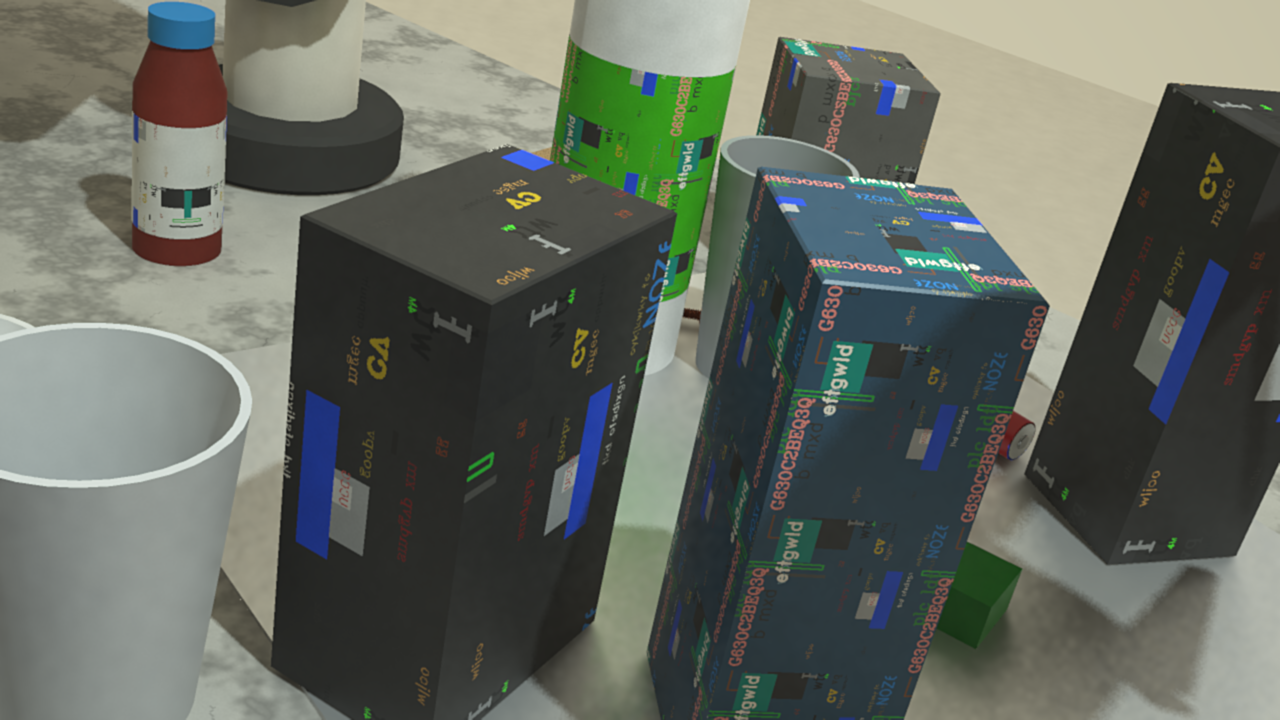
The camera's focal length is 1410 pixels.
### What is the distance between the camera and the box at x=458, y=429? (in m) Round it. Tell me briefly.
Looks like 0.38 metres.

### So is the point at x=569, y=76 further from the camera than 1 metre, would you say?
No

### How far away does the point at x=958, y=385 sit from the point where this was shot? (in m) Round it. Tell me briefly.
0.37 metres.

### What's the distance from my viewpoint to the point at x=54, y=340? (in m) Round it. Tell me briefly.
It's about 0.42 metres away.

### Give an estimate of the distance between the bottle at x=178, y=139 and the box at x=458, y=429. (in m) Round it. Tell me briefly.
Just about 0.35 metres.

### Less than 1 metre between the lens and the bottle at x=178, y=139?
Yes

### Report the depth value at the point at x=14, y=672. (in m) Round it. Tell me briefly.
0.39 metres or so.

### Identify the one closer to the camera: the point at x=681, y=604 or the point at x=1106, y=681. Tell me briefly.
The point at x=681, y=604 is closer to the camera.

